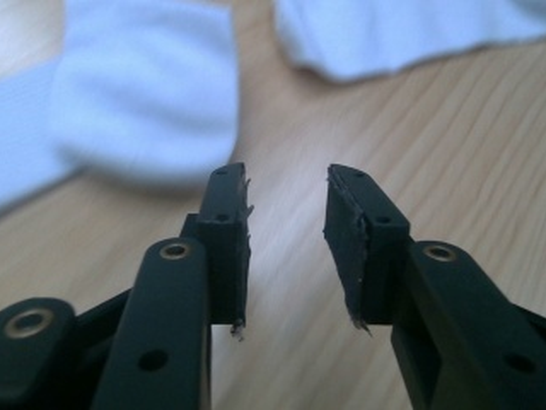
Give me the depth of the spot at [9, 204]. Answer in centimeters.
That's 14 centimeters.
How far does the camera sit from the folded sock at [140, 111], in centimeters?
I'd say 16 centimeters.
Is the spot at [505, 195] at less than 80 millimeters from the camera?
no
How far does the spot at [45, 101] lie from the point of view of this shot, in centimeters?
Close to 17 centimeters.
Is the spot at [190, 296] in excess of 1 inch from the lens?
yes
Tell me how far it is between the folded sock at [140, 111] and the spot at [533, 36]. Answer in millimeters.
approx 221 millimeters
